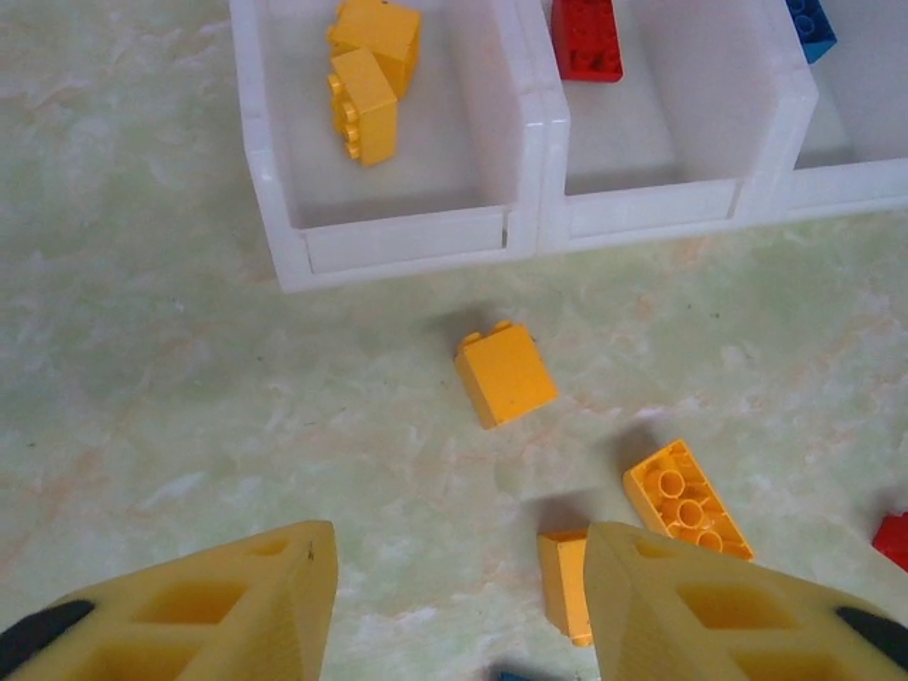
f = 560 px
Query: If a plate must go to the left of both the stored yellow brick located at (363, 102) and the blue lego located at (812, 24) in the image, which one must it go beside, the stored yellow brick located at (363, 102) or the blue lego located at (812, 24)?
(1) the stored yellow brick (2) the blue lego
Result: 1
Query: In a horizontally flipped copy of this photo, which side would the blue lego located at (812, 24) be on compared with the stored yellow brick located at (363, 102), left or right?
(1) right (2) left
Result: 2
